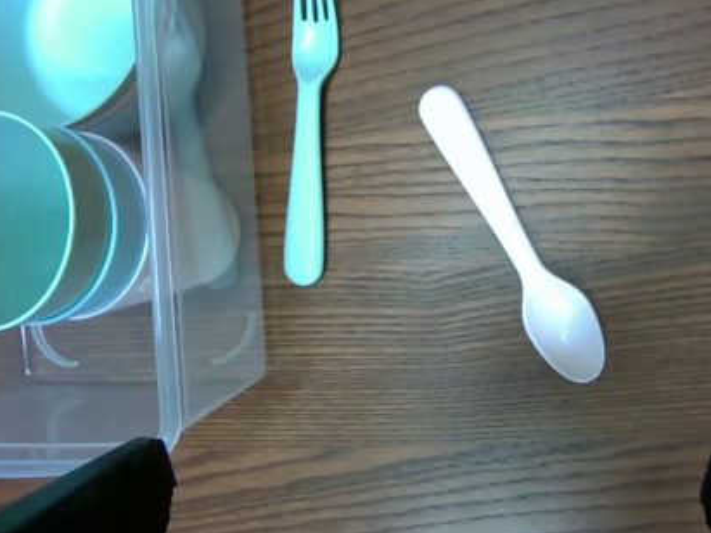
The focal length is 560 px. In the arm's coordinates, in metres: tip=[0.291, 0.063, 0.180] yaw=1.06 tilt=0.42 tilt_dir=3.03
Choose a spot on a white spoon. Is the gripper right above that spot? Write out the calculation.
White spoon: at (559, 317)
Where the gripper would land: (496, 319)
Offset right in the picture ≈ 0.031 m
Offset up in the picture ≈ 0.002 m
Picture right, in the arm's axes = (cos(yaw), sin(yaw)) = (cos(1.06), sin(1.06)) = (0.489, 0.872)
Picture up, in the arm's axes = (-sin(yaw), cos(yaw)) = (-0.872, 0.489)
Move = offset right × picture right + offset up × picture up = 0.031 × (0.489, 0.872) + 0.002 × (-0.872, 0.489) = (0.013, 0.028) m
Goal = tip + move = (0.291, 0.063) + (0.013, 0.028) = (0.304, 0.091) m
Length of the move = √(0.013² + 0.028²) = 0.031 m
Lined up (within 0.02 m)? 0.031 ≥ 0.02, so no
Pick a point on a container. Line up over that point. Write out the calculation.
Container: at (132, 369)
Where the gripper would land: (496, 319)
Offset right in the picture ≈ -0.210 m
Offset up in the picture ≈ -0.038 m
Picture right, in the arm's axes = (cos(yaw), sin(yaw)) = (cos(1.06), sin(1.06)) = (0.489, 0.872)
Picture up, in the arm's axes = (-sin(yaw), cos(yaw)) = (-0.872, 0.489)
Move = offset right × picture right + offset up × picture up = -0.210 × (0.489, 0.872) + (-0.038) × (-0.872, 0.489) = (-0.070, -0.202) m
Goal = tip + move = (0.291, 0.063) + (-0.070, -0.202) = (0.221, -0.139) m
Length of the move = √((-0.070)² + (-0.202)²) = 0.214 m
Already lined up (within 0.02 m)? 0.214 ≥ 0.02, so no
